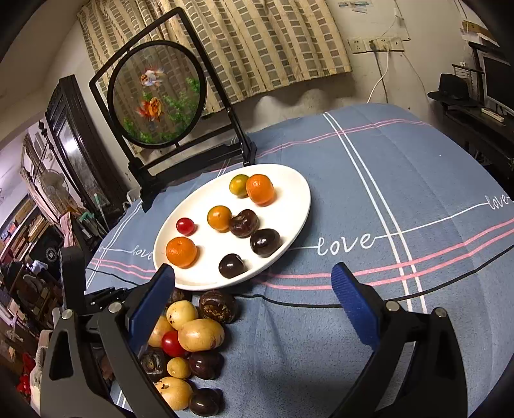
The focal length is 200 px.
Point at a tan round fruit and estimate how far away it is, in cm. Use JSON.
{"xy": [177, 366], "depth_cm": 13.7}
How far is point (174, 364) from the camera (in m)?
0.138
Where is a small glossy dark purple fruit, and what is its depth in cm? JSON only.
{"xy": [265, 241], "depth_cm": 21.5}
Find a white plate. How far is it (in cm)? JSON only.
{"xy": [286, 215], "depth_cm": 26.7}
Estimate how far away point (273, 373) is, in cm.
12.4
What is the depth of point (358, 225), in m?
0.205
